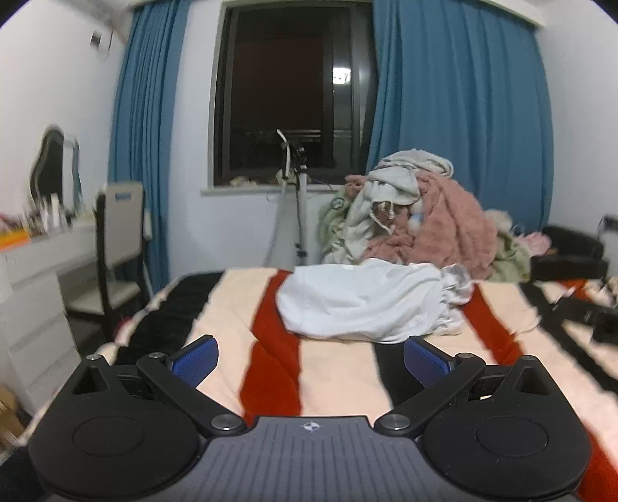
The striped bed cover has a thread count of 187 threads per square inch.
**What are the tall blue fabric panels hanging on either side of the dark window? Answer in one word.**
Curtains

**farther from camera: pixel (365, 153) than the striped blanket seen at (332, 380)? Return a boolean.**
true

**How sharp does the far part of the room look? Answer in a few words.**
Slightly soft and blurry

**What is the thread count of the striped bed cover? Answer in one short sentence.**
The striped bed cover has a thread count of 187 threads per square inch.

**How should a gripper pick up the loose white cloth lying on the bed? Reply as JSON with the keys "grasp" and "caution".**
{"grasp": "pinch a raised fold and lift slowly", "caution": "avoid catching the cover underneath"}

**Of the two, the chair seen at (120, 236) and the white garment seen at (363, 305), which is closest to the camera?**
the white garment

